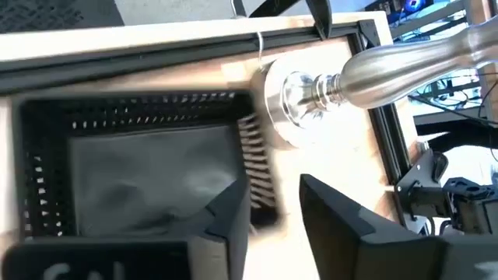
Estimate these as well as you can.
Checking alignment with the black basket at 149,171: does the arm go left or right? Left
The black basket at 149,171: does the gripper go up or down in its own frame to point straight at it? Down
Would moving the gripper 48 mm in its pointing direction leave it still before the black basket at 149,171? Yes
